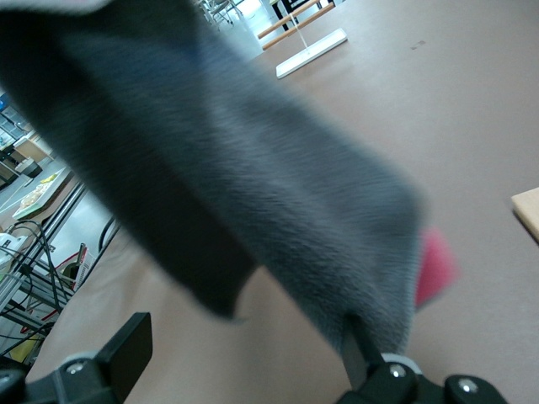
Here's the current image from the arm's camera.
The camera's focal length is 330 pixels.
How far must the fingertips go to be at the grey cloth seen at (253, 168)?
77 mm
